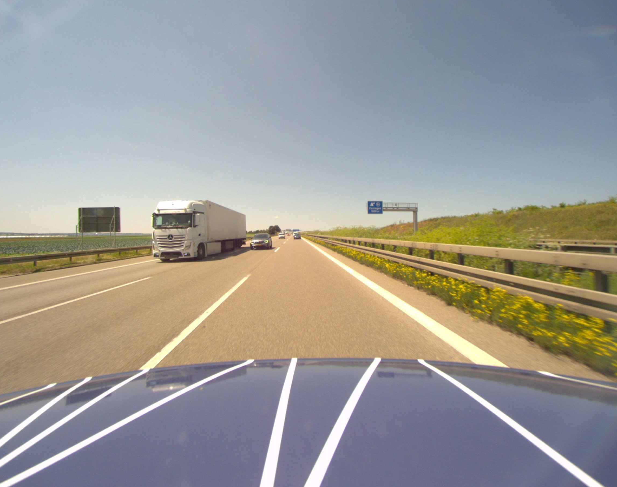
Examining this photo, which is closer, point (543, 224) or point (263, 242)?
point (263, 242)

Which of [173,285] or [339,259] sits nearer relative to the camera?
[173,285]

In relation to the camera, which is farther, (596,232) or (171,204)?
(596,232)

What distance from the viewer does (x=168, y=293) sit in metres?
7.05

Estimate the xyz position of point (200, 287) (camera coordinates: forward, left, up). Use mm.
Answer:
(7693, 3463, -1409)

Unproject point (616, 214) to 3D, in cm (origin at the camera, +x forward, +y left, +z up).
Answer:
(2627, -3047, 289)

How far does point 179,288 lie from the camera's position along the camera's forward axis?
7579 millimetres

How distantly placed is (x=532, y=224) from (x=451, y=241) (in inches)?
1443

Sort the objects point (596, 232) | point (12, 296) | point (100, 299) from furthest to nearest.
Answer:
1. point (596, 232)
2. point (12, 296)
3. point (100, 299)

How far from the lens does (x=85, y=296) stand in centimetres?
683

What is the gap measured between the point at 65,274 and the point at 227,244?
11479 mm

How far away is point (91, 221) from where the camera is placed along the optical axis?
18695 millimetres

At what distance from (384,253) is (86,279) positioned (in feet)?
40.8

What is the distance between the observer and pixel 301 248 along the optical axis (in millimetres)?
25769

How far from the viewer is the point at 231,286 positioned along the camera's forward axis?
7878mm

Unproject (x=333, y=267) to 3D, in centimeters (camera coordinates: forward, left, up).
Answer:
(1142, -111, -111)

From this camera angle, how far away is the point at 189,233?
14.2 m

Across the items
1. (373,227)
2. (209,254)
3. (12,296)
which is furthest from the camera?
(373,227)

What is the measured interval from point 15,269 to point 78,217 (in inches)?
374

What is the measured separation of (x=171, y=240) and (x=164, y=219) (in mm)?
2060

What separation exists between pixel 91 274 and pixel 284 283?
9.78 m

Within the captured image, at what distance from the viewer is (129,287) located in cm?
787

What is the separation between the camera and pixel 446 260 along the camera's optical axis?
7.01 meters
